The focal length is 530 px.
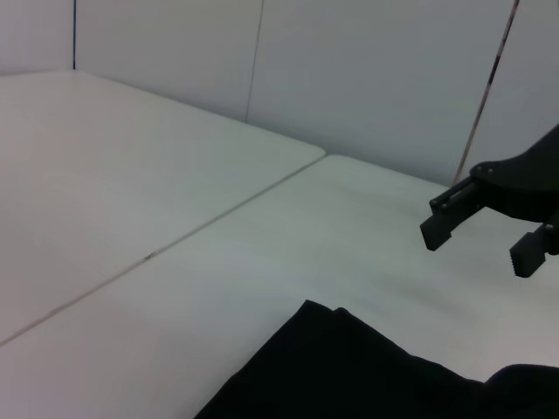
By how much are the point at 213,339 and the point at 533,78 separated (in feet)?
1.97

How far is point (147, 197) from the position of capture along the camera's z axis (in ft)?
2.02

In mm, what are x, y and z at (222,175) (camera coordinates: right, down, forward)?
(-69, -49, 714)

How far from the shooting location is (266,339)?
427mm

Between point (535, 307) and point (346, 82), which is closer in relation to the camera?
point (535, 307)

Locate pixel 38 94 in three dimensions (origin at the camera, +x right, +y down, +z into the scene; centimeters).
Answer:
(-38.9, -19.6, 89.1)

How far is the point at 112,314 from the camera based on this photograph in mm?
422

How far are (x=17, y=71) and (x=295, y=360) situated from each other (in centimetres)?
85.0

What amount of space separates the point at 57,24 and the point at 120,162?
466 mm

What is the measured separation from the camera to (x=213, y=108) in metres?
0.98

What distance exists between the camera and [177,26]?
0.95 meters

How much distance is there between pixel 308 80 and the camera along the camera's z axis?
34.97 inches

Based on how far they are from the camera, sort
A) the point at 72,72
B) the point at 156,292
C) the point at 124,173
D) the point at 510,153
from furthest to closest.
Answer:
the point at 72,72, the point at 510,153, the point at 124,173, the point at 156,292

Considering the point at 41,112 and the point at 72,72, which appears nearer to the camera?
the point at 41,112

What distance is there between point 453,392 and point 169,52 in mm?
793

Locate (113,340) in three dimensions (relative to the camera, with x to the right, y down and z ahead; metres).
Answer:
(-0.118, 0.095, 0.397)

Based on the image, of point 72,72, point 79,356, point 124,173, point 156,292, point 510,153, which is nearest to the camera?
point 79,356

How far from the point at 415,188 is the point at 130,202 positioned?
0.42m

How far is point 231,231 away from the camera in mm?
577

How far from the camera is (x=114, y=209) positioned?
579mm

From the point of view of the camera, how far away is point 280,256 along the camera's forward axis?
54.7 cm

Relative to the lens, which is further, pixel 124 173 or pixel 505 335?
pixel 124 173

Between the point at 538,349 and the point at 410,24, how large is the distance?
0.51 m
